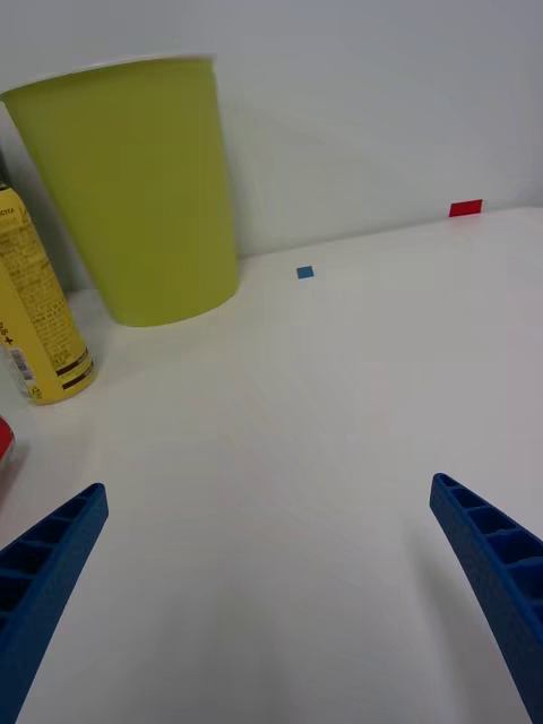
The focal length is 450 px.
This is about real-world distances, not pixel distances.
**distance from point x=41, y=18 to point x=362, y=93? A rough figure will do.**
Roughly 36 cm

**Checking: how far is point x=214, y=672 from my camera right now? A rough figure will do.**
Roughly 17 cm

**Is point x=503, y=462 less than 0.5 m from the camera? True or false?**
True

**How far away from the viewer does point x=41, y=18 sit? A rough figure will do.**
Roughly 46 cm

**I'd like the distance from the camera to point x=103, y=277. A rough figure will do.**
Roughly 45 cm

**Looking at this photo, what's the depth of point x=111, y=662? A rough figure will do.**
Roughly 18 cm

